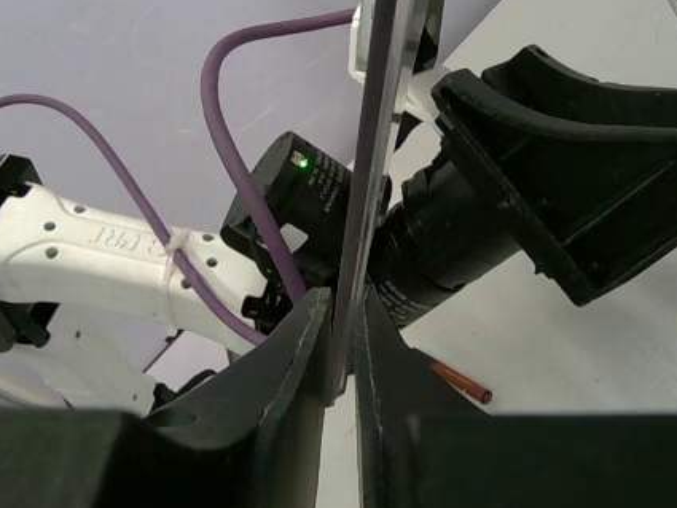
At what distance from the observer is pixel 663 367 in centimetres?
41.4

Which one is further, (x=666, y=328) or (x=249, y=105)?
(x=249, y=105)

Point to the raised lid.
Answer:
(394, 32)

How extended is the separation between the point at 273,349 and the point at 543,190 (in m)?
0.163

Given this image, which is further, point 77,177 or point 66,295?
point 77,177

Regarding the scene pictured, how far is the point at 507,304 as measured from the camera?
54.8cm

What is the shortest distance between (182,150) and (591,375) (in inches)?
24.95

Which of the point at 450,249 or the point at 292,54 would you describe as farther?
the point at 292,54

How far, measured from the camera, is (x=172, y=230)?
0.398 metres

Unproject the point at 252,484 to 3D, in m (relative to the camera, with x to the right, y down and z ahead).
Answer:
(-0.009, 0.023, 0.064)

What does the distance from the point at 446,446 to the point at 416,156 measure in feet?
2.535

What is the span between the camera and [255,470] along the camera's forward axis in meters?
0.065

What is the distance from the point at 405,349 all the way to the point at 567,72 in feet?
0.822

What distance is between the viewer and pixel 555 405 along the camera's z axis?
0.459 meters

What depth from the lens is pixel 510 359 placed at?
51.2cm

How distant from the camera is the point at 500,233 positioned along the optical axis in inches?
11.07

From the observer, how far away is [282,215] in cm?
29.5

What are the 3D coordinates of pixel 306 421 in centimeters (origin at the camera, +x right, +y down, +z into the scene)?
(-0.6, 2.9, 11.2)
